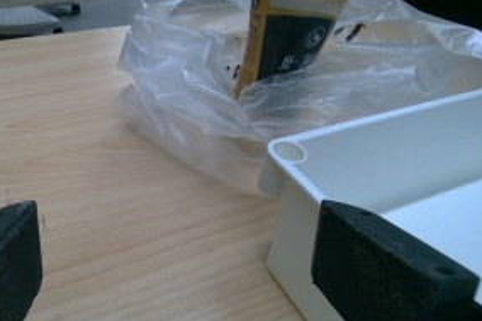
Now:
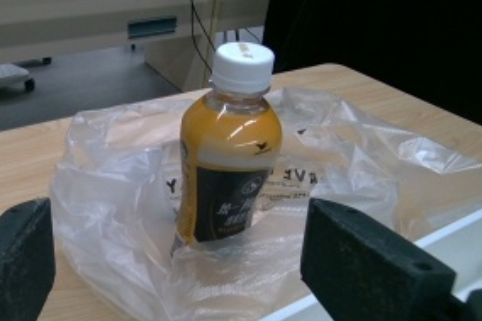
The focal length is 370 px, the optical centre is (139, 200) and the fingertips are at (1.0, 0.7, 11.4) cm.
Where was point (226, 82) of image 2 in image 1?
out of view
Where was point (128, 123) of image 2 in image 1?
[187, 13]
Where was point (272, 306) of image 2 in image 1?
[335, 119]
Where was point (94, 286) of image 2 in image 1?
[170, 111]
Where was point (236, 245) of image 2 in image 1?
[301, 78]
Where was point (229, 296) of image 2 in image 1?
[296, 111]
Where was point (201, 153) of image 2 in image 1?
out of view
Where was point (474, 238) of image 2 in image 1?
out of view
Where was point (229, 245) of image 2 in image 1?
[295, 78]
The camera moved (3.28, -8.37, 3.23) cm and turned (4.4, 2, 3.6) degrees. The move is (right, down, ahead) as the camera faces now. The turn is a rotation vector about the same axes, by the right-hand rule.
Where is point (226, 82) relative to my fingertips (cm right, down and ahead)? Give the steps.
Match in image 1: out of view, so can't triangulate
Depth by eye ≈ 18.4 cm
Right of the camera = (x − centre x) × depth ÷ focal length = (226 − 139) × 18.4 ÷ 370 = 4.3 cm
Down from the camera = (y − centre y) × depth ÷ focal length = (82 − 200) × 18.4 ÷ 370 = -5.9 cm
Offset = (right, down, depth) − fingertips = (4.3, -5.9, 18.4) − (1.0, 0.7, 11.4) = (3.3, -6.6, 7.0) cm
Between the fingers? no
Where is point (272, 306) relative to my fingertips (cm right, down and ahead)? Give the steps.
Match in image 1: (335, 119)
Lens distortion: small
With the camera's turn undone = (335, 119) rotated by (-4.4, -2, -3.6) degrees = (312, 138)
Parallax in y = 138 − 306 = -168 px
Pixels from centre = 138 − 200 = -62 px
Depth = (focal length × move down − pixels from centre × move ahead) ÷ parallax = (370 × (-8.37) − (-62) × 3.23) ÷ (-168) = (-3096.9 − (-200.26)) ÷ (-168) = -2896.64 ÷ (-168) = 17.2 cm
Right of the camera = (x − centre x) × depth ÷ focal length = (272 − 139) × 17.2 ÷ 370 = 6.2 cm
Down from the camera = (y − centre y) × depth ÷ focal length = (306 − 200) × 17.2 ÷ 370 = 4.9 cm
Offset = (right, down, depth) − fingertips = (6.2, 4.9, 17.2) − (1.0, 0.7, 11.4) = (5.2, 4.2, 5.8) cm
Between the fingers? no
